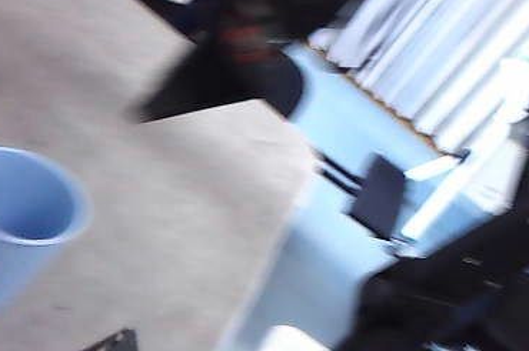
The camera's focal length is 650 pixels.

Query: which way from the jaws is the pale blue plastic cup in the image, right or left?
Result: Left
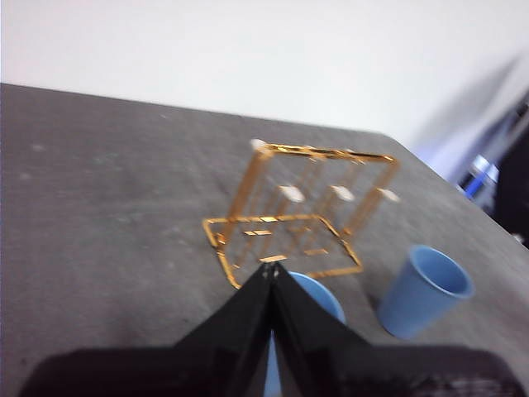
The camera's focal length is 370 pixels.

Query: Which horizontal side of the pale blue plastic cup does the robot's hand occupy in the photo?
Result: Left
